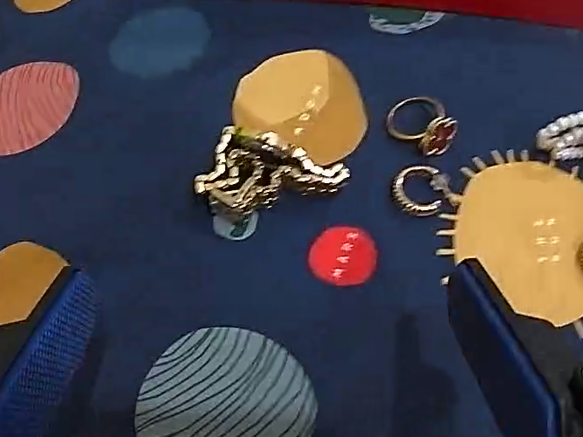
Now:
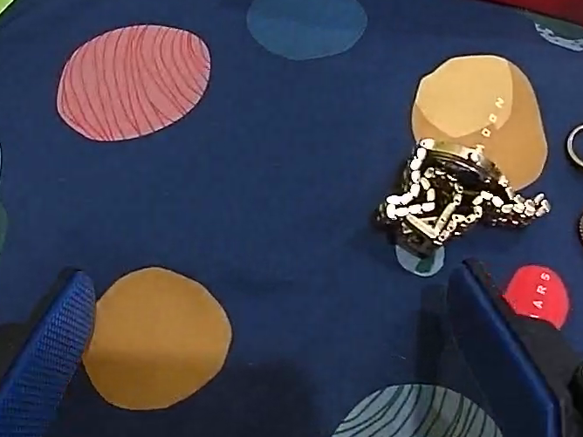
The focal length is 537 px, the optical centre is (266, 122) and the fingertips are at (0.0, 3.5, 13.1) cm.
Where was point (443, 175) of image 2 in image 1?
[246, 155]
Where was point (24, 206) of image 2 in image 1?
out of view
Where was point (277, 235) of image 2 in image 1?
[116, 213]
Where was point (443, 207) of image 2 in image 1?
[245, 180]
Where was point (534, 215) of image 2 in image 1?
[332, 181]
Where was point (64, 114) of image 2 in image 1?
out of view
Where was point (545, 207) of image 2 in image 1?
[344, 174]
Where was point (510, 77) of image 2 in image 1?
[327, 66]
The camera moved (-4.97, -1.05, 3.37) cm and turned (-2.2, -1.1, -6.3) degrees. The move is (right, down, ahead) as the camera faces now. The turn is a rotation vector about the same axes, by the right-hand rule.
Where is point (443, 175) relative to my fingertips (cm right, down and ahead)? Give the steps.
In image 1: (246, 155)
Lens distortion: small
Without the rotation = (246, 155) rotated by (2.2, 1.1, 6.3) degrees = (254, 133)
Shift in x = 254 - 443 = -189 px
Pixels from centre = 254 - 266 = -12 px
Depth = (focal length * move right - pixels from centre * move ahead) / shift = (537 * (-4.97) - (-12) * 3.37) / (-189) = (-2668.89 - (-40.44)) / (-189) = -2628.45 / (-189) = 13.9 cm
Right of the camera ~ 4.8 cm
Down from the camera ~ 1.5 cm
From the fingertips = (right, down, depth) - fingertips = (4.8, 1.5, 13.9) - (0.0, 3.5, 13.1) = (4.8, -2.0, 0.8) cm
Between the fingers? maybe
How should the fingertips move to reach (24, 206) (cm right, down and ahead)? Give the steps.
In image 1: out of view, so can't triangulate
Depth ~ 13.5 cm
Right of the camera ~ -6.6 cm
Down from the camera ~ 2.3 cm
From the fingertips = (right, down, depth) - fingertips = (-6.6, 2.3, 13.5) - (0.0, 3.5, 13.1) = (-6.6, -1.2, 0.4) cm
Between the fingers? no
